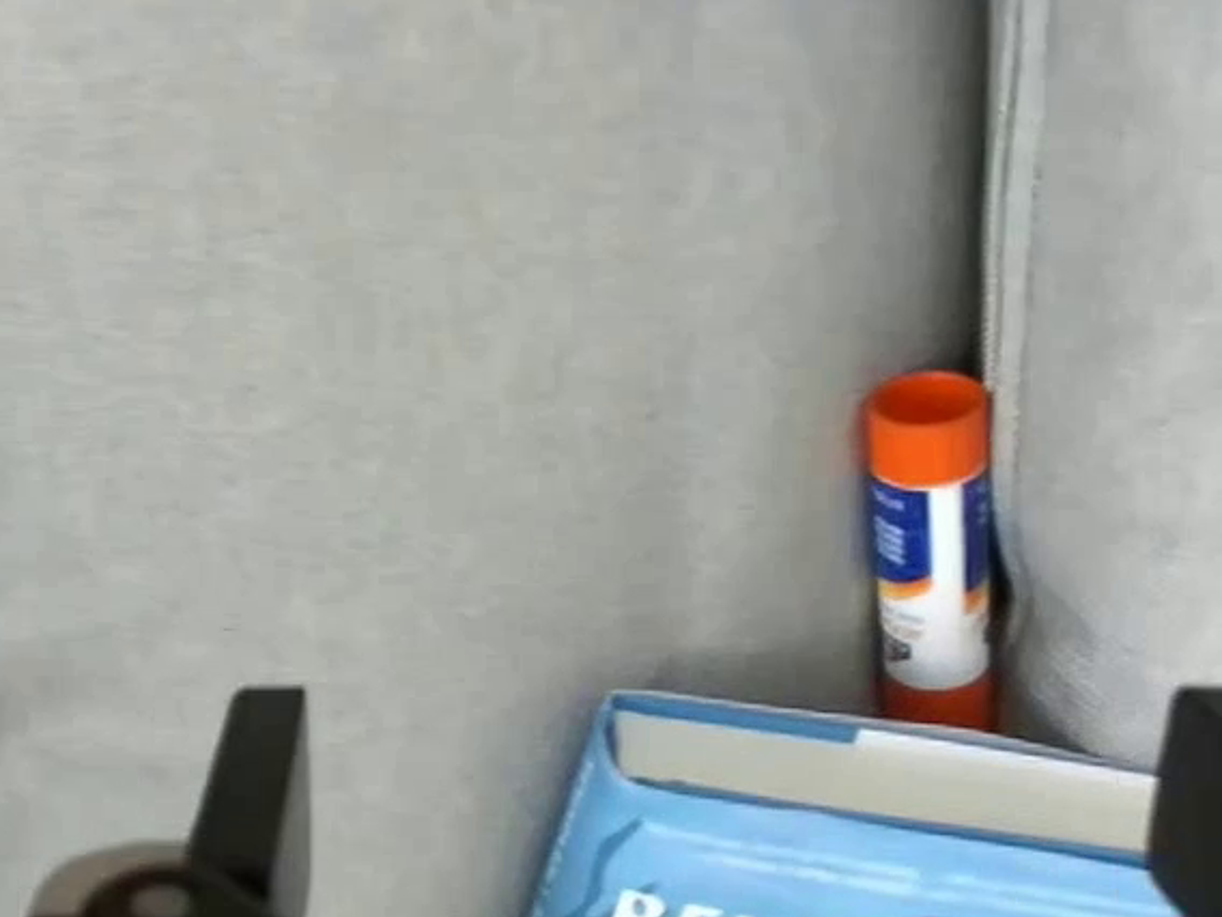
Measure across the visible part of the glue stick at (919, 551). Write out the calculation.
Actual span ≈ 2.8 cm
Edges: (873, 553), (991, 550)
Span in pixels = √((991 - 873)² + (553 - 550)²) = 118 px
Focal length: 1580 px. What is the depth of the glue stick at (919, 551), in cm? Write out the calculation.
Depth = focal length · actual span / span in pixels = 1580 · 2.8 / 118 = 37.5 cm
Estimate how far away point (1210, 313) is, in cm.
30.2
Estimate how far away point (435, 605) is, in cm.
35.1
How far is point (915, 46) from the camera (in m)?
0.340
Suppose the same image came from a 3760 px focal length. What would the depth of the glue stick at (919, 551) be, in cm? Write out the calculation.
Depth = focal length · actual span / span in pixels = 3760 · 2.8 / 118 = 89.2 cm
